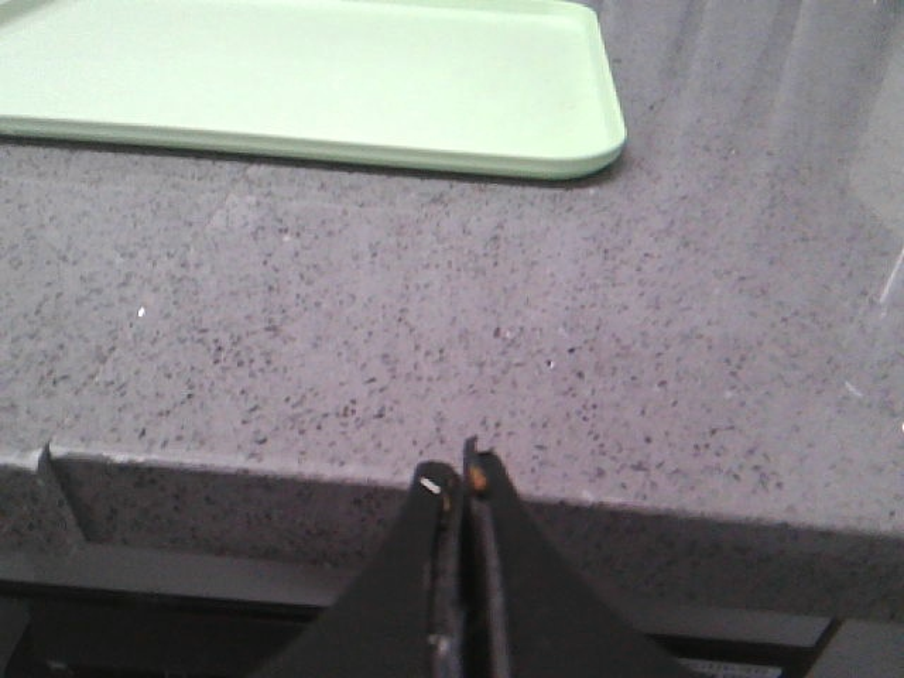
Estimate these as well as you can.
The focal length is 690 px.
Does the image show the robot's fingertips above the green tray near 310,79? No.
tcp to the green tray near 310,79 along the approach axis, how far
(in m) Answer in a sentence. Looking down the gripper's axis, the fingertips are behind the green tray near 310,79 by 0.299 meters.
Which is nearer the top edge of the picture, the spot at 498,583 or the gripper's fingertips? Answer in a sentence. The gripper's fingertips are closer to the top edge than the spot at 498,583.
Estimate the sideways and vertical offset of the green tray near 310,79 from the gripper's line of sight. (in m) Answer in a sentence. The planar move that aligns the end effector with the green tray near 310,79 is 0.079 meters to the left and 0.061 meters up.
